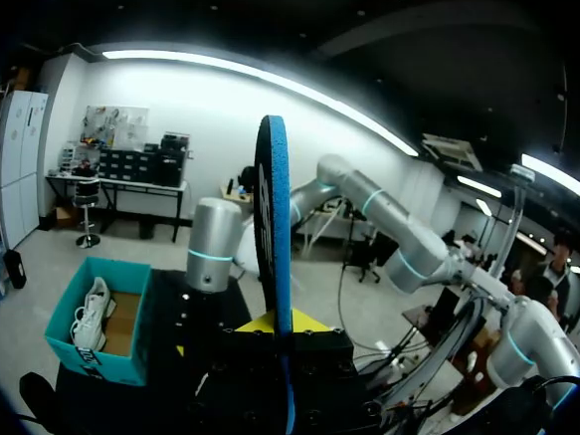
Prompt: the depth at the point at (164, 229)?
Response: 9.0 feet.

Prompt: How far do you reckon the point at (267, 60) is from the point at (180, 134)?
Response: 5.1 feet.

Prompt: The point at (405, 301) further away than the point at (267, 60)?
Response: Yes.

Prompt: How distant is the point at (326, 304) from the point at (340, 72)?
Response: 11.1 feet.

Prompt: Distance, the point at (246, 201) to the point at (405, 301)?
Response: 9.2 feet.

Prompt: Estimate the camera's range to the point at (326, 304).
Response: 7.4 feet.

Prompt: Under 10 feet from the camera, the point at (180, 134)?
Response: Yes.

